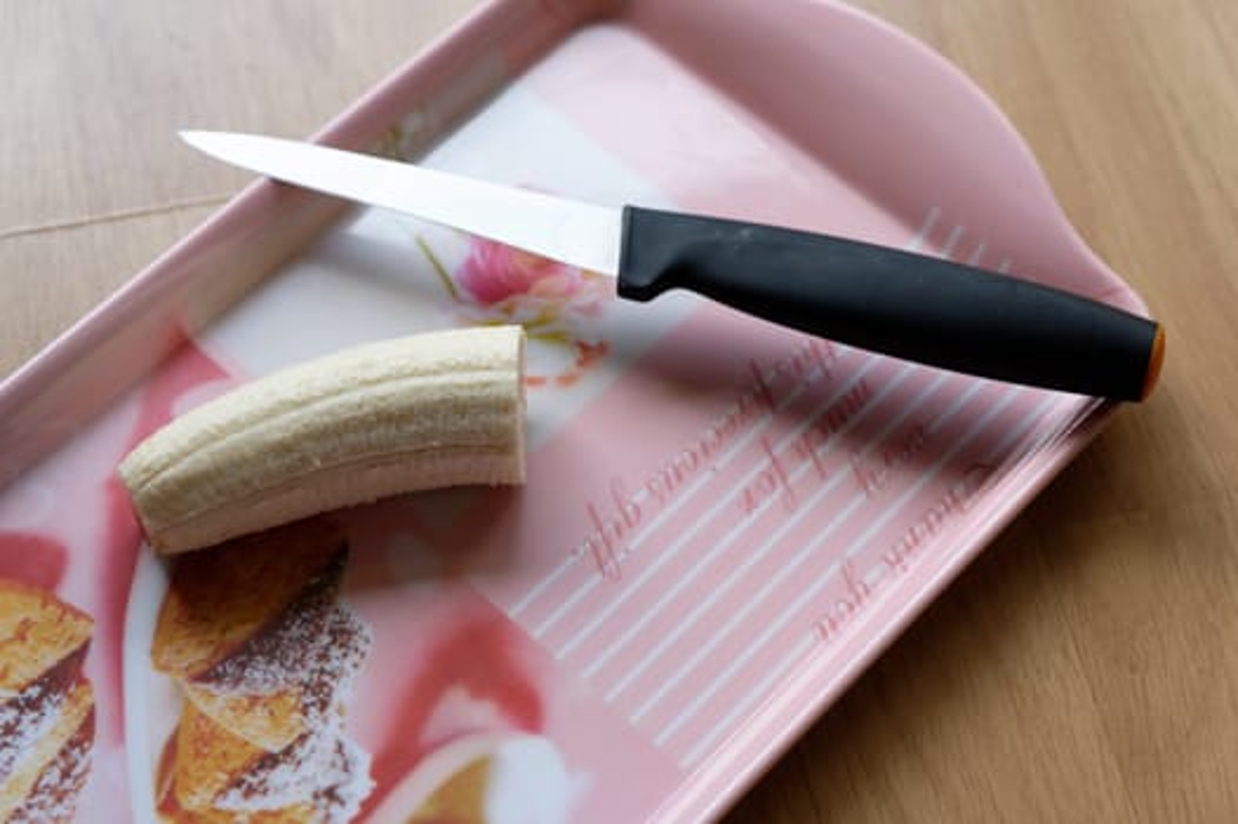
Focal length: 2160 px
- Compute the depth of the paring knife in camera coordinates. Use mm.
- 483 millimeters
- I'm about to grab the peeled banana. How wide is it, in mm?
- 32 millimeters
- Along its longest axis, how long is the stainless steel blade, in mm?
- 103 millimeters
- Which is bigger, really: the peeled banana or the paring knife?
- the paring knife
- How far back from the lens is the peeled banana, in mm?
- 465 millimeters
